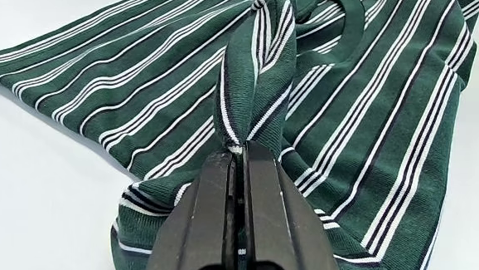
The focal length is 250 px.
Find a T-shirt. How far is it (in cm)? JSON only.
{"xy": [341, 71], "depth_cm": 19.4}
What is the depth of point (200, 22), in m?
0.23
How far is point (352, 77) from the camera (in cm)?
19.1
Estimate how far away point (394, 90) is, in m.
0.18
